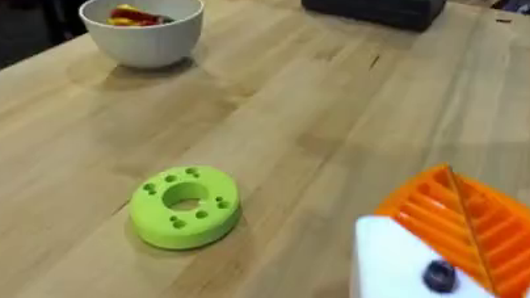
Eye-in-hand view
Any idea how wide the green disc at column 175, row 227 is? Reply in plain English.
The true width of the green disc at column 175, row 227 is 85 mm.
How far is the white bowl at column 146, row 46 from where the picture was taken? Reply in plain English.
The estimated depth of the white bowl at column 146, row 46 from the camera is 577 mm.
